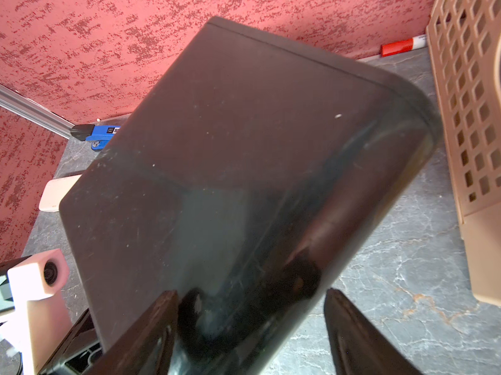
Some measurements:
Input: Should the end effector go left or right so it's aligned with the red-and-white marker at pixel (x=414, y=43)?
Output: right
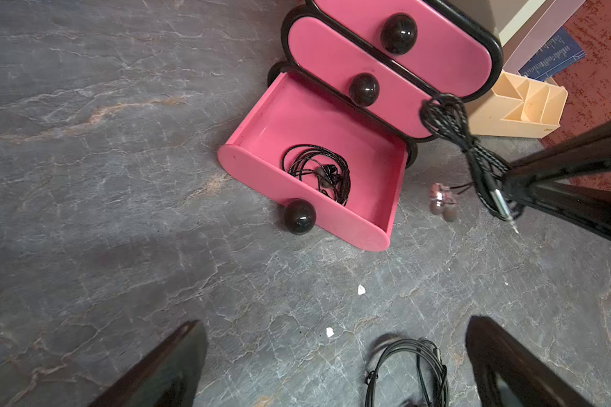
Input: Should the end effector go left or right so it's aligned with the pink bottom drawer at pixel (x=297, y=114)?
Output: left
